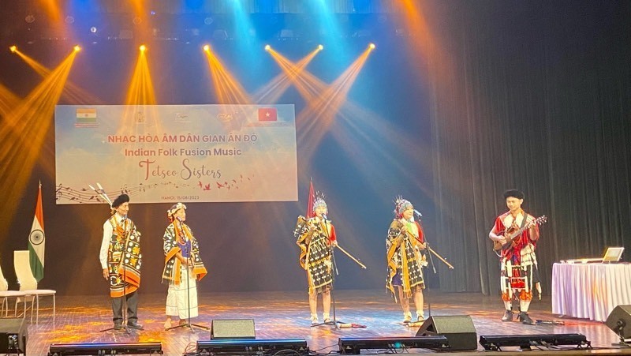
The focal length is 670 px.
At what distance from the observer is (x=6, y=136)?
12.4 meters

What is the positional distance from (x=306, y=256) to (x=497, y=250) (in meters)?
2.24

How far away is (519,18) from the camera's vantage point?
1112 centimetres

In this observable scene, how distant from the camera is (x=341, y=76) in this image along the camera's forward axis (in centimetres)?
1333

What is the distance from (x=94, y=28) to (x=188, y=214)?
3.77 m

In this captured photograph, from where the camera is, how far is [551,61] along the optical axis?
10.8 meters

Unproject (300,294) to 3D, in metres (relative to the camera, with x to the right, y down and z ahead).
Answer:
(-0.27, 2.09, 12.02)

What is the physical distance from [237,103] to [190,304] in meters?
6.08

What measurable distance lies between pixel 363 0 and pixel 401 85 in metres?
2.27

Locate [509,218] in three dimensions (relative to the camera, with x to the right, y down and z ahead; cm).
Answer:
(218, 45, 753)

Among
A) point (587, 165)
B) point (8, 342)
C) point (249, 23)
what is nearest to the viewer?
point (8, 342)

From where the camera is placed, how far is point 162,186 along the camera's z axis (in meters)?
12.4

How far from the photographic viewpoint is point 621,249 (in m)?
7.78

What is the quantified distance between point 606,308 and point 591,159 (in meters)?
3.76

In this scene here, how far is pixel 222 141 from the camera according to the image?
12.5m

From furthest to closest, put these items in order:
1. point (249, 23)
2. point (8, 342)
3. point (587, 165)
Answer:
point (249, 23) > point (587, 165) > point (8, 342)

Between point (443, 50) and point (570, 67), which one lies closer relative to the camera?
point (570, 67)

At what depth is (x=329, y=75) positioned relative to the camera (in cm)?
1330

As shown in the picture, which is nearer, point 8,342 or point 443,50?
point 8,342

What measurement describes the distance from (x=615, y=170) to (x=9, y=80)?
1065 centimetres

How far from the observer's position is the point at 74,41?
1242 centimetres

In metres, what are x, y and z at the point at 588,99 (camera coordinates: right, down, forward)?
(4.26, -1.23, 10.51)
